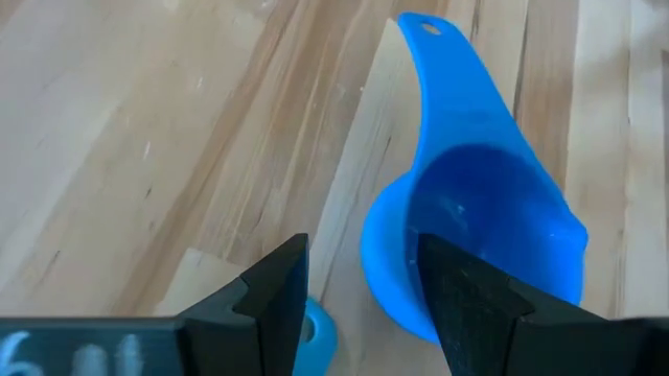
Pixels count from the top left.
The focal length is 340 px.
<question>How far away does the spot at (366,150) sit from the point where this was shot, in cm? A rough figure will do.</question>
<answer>About 16 centimeters</answer>
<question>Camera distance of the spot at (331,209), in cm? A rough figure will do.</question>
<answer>About 14 centimeters</answer>
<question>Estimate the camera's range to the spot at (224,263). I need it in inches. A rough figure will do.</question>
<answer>About 5 inches</answer>
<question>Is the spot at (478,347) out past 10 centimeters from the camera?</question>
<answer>No</answer>
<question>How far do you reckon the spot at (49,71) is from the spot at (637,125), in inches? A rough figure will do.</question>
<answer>About 13 inches</answer>
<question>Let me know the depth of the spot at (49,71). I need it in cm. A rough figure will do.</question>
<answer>About 12 centimeters</answer>
